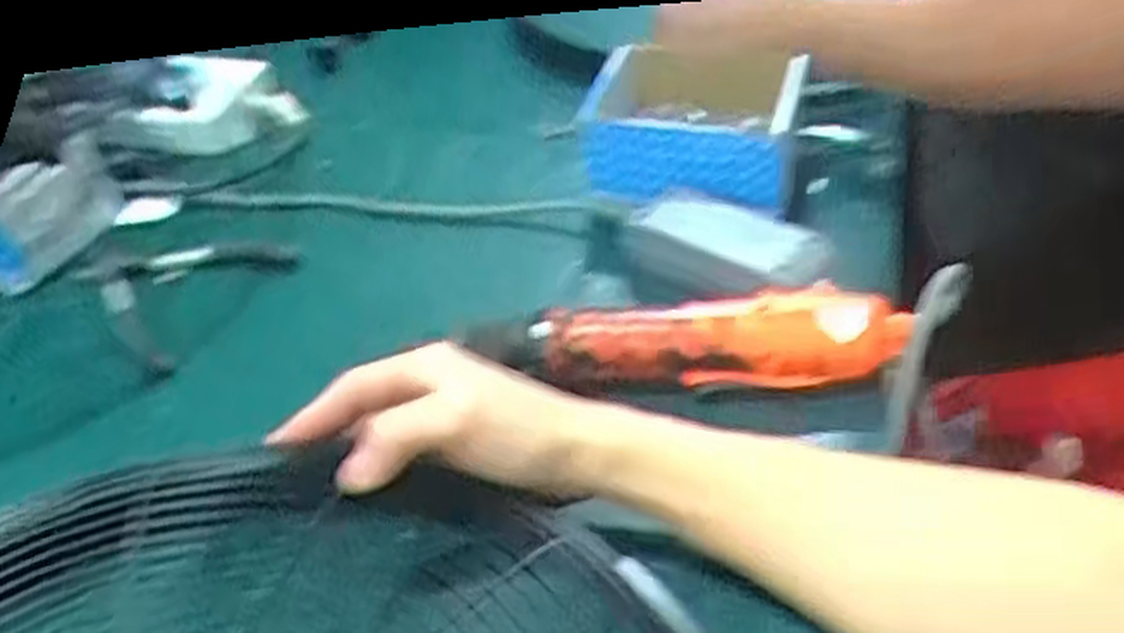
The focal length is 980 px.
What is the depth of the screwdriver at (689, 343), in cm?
53.2
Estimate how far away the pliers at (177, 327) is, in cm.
65.6
